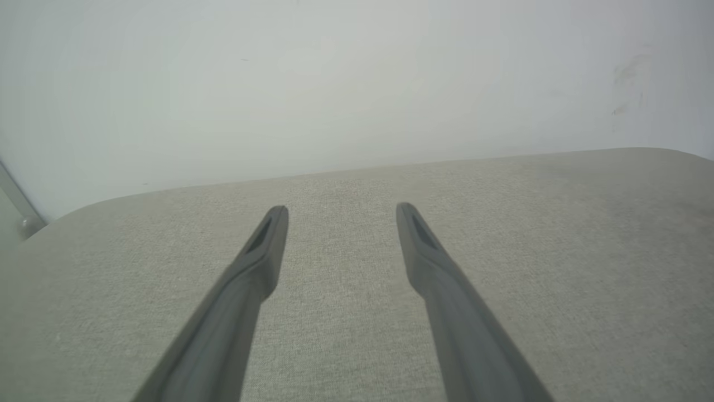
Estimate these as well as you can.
* **camera depth of the cloth-covered table at 585,234:** 26.4 centimeters
* **the spot at pixel 128,229 z-depth:** 31.7 centimeters
* **distance camera to the pale wall at 334,83:** 53.5 centimeters
* **the spot at pixel 144,251 distance from viewpoint:** 27.8 centimeters
* **measured depth of the spot at pixel 177,237:** 29.6 centimeters
